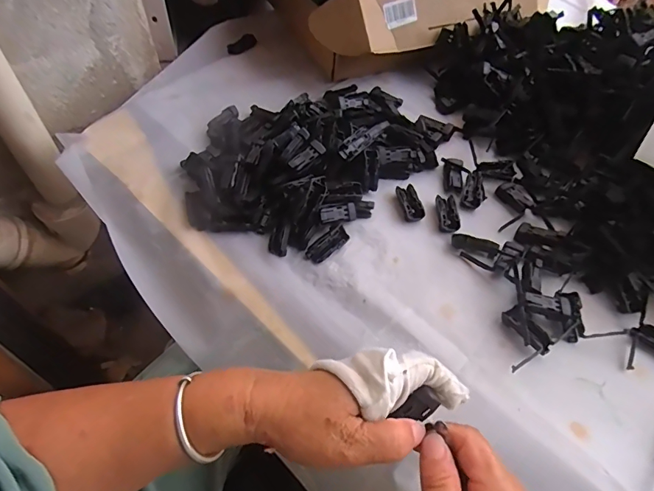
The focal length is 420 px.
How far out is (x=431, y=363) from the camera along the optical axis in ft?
0.940

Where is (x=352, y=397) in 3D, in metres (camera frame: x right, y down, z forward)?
(0.015, 0.092, 0.255)

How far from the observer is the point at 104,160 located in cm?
48.6

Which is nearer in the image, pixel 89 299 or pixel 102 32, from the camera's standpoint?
pixel 102 32

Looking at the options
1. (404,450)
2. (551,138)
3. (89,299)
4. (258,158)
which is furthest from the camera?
(89,299)

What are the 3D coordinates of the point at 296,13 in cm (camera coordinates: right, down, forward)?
(-4.9, -36.9, 67.0)

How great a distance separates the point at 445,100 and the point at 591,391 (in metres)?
0.388

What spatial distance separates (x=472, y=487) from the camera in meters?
0.243

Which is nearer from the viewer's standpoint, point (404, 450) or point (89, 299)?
point (404, 450)

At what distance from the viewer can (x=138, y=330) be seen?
2.796ft

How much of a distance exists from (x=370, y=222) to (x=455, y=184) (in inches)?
4.50

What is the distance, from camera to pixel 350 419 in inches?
9.80

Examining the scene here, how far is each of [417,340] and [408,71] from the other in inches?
16.07

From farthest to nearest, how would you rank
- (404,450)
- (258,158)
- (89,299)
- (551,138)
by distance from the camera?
1. (89,299)
2. (551,138)
3. (258,158)
4. (404,450)

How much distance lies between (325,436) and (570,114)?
1.581ft

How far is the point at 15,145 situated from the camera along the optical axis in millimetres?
531

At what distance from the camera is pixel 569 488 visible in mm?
326

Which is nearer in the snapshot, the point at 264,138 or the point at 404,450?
the point at 404,450

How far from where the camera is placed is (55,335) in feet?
2.373

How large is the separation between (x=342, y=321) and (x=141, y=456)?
19.4 centimetres

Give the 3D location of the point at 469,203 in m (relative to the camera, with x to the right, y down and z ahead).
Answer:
(0.163, -0.049, 0.483)

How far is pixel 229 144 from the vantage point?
0.499 metres

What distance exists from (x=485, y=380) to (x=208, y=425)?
239 mm
